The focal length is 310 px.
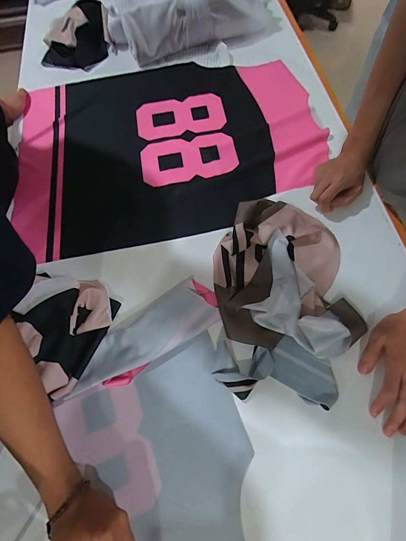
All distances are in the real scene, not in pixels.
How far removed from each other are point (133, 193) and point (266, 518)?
656mm

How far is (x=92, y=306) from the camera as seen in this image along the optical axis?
0.549m

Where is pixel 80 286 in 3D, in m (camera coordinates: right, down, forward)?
(-0.228, 0.030, 0.588)

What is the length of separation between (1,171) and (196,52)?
26.06 inches

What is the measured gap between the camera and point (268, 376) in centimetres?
48.9

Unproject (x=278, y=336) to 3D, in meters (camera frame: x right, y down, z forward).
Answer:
(0.124, 0.108, 0.505)

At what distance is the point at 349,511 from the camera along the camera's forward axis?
0.408m

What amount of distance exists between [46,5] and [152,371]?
4.356 ft

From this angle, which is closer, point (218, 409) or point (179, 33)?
point (218, 409)

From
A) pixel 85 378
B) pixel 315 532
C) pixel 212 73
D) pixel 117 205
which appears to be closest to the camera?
pixel 315 532

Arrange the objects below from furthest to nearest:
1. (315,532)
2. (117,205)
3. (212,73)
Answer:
(212,73)
(117,205)
(315,532)

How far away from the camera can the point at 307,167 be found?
0.627 meters

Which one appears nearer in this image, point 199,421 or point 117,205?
point 199,421

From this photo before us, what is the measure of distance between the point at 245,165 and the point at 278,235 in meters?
0.213

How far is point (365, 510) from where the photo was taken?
0.407m

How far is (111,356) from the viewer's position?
1.685ft

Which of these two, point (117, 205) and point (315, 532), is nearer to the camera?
point (315, 532)

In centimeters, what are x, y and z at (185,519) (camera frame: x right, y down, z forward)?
(-2.3, 33.8, 42.5)

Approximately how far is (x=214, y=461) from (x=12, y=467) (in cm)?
30.0

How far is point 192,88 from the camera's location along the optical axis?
2.699 ft

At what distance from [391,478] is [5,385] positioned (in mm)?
519

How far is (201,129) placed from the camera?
0.732 m

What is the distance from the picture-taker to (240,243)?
0.564 m
